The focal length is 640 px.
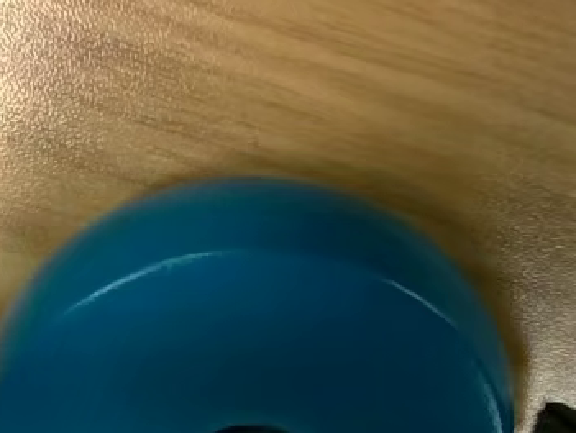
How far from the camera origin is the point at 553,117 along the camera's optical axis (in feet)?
0.271

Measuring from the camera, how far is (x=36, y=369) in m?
0.067

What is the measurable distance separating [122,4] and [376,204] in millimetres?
41

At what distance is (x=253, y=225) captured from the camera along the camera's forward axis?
67 millimetres

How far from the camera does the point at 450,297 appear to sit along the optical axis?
73 mm

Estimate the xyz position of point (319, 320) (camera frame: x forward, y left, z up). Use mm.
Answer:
(68, -3, -11)

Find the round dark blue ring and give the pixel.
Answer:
[243,356]

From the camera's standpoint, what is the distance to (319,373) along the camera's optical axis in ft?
0.230

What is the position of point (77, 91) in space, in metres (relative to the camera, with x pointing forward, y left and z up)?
(0.076, 0.026, 0.015)

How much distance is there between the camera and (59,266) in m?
0.071

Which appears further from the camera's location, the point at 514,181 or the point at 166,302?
the point at 514,181

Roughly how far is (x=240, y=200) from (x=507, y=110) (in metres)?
0.037

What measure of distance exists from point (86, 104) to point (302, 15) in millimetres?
28

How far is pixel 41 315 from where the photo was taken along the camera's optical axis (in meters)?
0.067

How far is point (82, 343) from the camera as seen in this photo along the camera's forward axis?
0.066 metres

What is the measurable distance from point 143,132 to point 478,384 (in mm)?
50
